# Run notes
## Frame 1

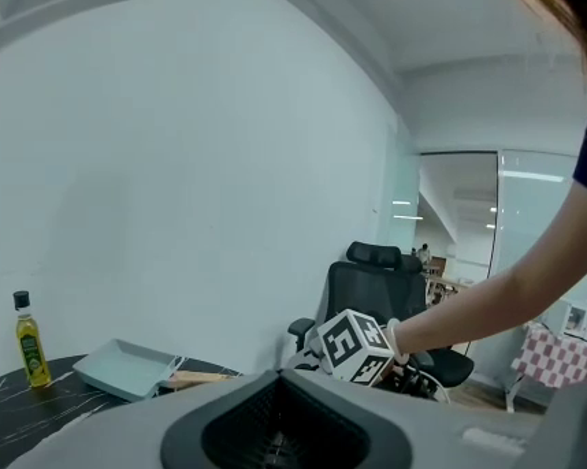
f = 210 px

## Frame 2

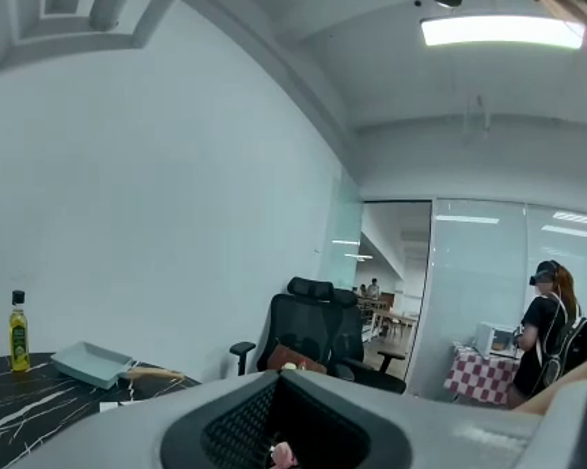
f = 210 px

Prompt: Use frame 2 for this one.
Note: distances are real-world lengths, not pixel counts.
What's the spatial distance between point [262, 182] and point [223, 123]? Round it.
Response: 44cm

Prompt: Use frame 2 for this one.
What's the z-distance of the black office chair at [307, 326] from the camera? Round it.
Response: 139cm

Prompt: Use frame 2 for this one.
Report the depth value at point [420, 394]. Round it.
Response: 170cm

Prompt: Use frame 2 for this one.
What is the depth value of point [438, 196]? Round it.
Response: 234cm

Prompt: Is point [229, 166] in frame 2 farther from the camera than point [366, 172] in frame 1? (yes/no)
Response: no

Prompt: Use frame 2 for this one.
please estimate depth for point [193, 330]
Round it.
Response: 96cm

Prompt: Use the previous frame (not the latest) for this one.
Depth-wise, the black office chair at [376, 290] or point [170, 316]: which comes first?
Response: point [170, 316]

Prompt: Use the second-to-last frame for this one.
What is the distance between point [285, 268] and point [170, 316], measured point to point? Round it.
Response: 60cm

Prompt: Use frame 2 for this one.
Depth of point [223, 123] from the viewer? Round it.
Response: 113cm

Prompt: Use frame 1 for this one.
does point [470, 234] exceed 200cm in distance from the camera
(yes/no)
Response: yes

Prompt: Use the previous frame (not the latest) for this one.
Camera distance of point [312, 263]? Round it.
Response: 122cm

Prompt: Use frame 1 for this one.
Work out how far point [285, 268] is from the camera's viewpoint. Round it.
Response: 107cm

